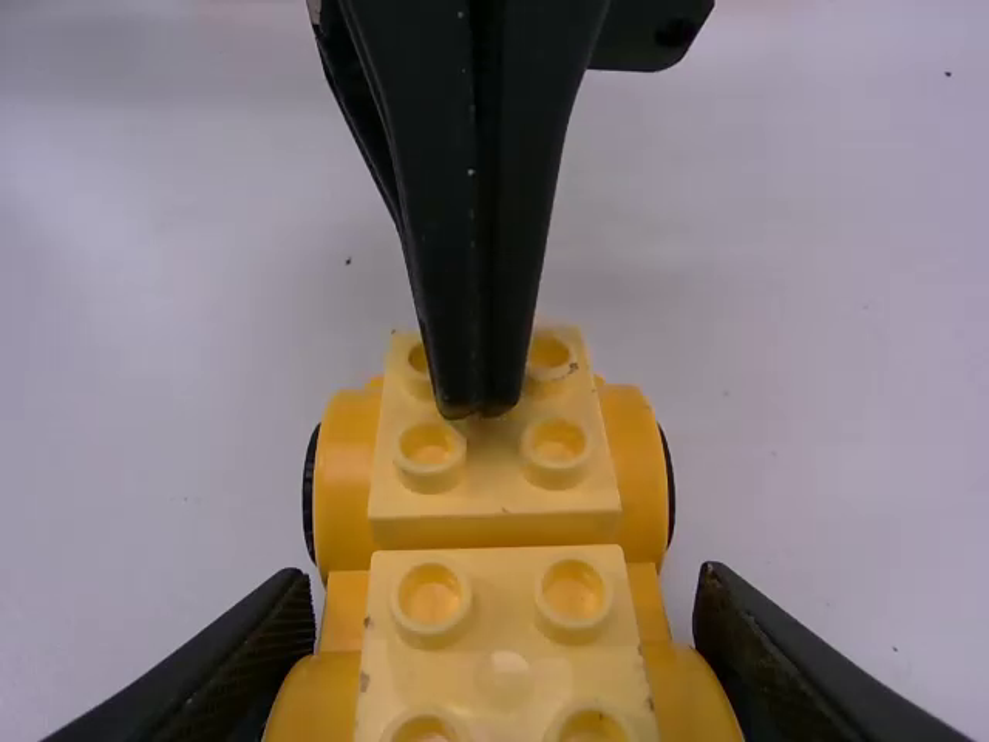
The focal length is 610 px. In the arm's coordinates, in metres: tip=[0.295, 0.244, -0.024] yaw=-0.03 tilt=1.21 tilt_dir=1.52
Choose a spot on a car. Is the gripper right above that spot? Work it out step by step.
Car: at (498, 481)
Spot straight below the gripper: (500, 600)
Gap right in the picture ≈ 0.000 m
Gap up in the picture ≈ 0.005 m
Picture right, in the arm's axes = (cos(yaw), sin(yaw)) = (cos(-0.03), sin(-0.03)) = (1.000, -0.030)
Picture up, in the arm's axes = (-sin(yaw), cos(yaw)) = (0.030, 1.000)
Move = gap right × picture right + gap up × picture up = 0.000 × (1.000, -0.030) + 0.005 × (0.030, 1.000) = (0.000, 0.005) m
New position = tip + move = (0.295, 0.244) + (0.000, 0.005) = (0.295, 0.249) m
Distance to move = √(0.000² + 0.005²) = 0.005 m
Lined up (within 0.02 m)? 0.005 < 0.02, so yes
